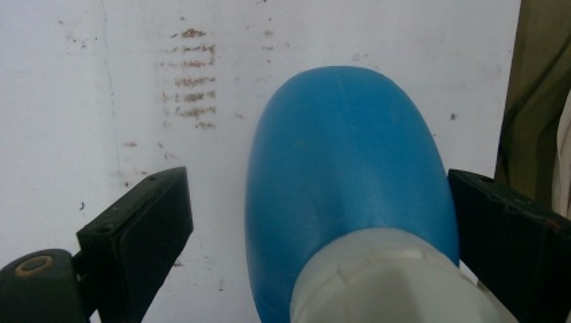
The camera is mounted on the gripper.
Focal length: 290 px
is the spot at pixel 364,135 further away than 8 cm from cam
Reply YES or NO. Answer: NO
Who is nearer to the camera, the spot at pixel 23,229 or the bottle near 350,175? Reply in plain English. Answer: Of the spot at pixel 23,229 and the bottle near 350,175, the shallower in depth is the bottle near 350,175.
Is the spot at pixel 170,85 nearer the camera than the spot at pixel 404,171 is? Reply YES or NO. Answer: NO
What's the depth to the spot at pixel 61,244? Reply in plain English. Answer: Looking through the camera, the spot at pixel 61,244 is about 23 cm away.
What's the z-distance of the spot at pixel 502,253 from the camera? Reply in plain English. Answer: Measured from the camera, the spot at pixel 502,253 is 7 cm away.
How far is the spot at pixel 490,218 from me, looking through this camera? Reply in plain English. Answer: Looking through the camera, the spot at pixel 490,218 is about 8 cm away.
